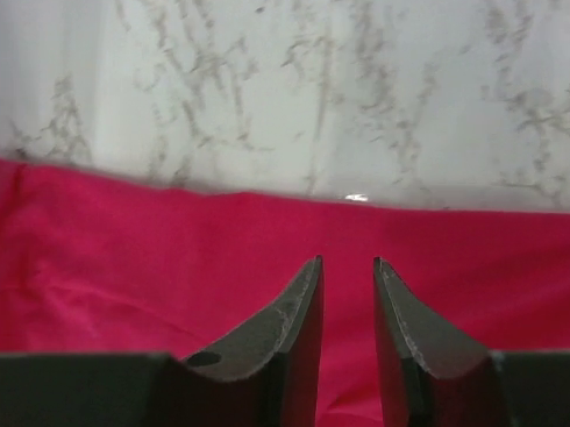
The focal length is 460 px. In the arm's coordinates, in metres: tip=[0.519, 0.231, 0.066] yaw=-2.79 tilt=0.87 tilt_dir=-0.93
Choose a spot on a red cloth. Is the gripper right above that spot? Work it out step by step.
Red cloth: pixel (97, 263)
Where the gripper would land: (378, 256)
Gap right in the picture ≈ -0.152 m
Gap up in the picture ≈ -0.010 m
Picture right, in the arm's axes = (cos(yaw), sin(yaw)) = (cos(-2.79), sin(-2.79)) = (-0.939, -0.344)
Picture up, in the arm's axes = (-sin(yaw), cos(yaw)) = (0.344, -0.939)
Move = gap right × picture right + gap up × picture up = -0.152 × (-0.939, -0.344) + (-0.010) × (0.344, -0.939) = (0.139, 0.062) m
Goal = tip + move = (0.519, 0.231) + (0.139, 0.062) = (0.658, 0.293) m
Length of the move = √(0.139² + 0.062²) = 0.152 m
Lined up (within 0.02 m)? 0.152 ≥ 0.02, so no
